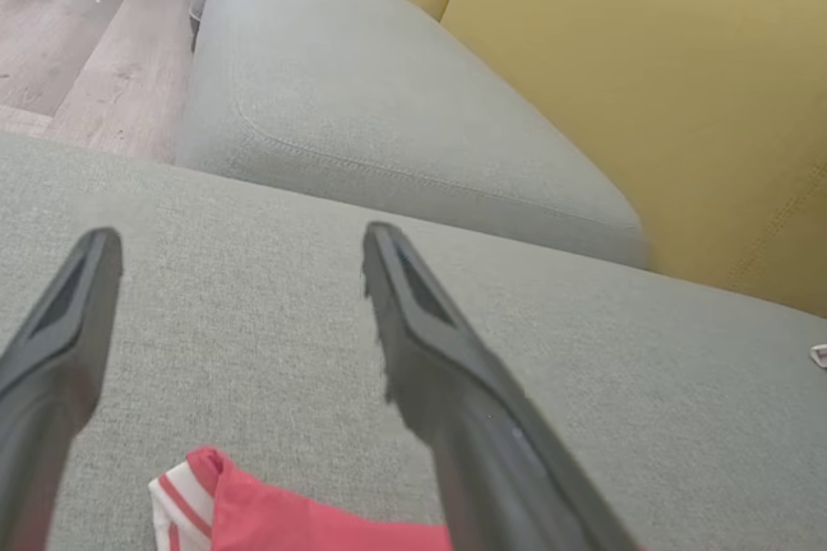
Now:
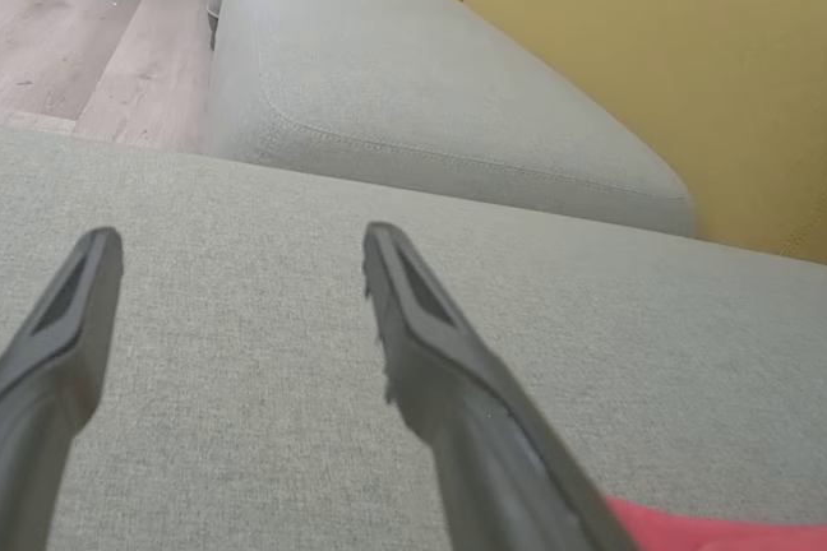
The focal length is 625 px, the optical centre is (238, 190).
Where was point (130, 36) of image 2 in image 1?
[112, 34]
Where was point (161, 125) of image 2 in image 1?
[137, 126]
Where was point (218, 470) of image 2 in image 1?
[162, 475]
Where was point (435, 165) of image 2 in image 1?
[400, 184]
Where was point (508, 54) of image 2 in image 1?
[479, 77]
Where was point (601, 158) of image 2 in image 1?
[559, 185]
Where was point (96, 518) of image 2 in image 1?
hidden
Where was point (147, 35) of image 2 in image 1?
[128, 34]
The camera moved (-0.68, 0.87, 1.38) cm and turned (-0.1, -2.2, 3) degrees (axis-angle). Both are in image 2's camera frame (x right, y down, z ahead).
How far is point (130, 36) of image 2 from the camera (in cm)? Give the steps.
In image 1: (112, 34)
Lens distortion: small
With the camera's turn undone = (112, 34) rotated by (0.1, 2.2, -3) degrees = (129, 40)
Parallax in y = 40 − 36 = 4 px, too small to triangulate
Depth ≈ 186.8 cm
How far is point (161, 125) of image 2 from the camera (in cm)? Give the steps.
In image 1: (137, 126)
Lens distortion: small
With the camera's turn undone = (137, 126) rotated by (0.1, 2.2, -3) degrees = (158, 130)
Parallax in y = 130 − 125 = 5 px, too small to triangulate
Depth ≈ 137.0 cm
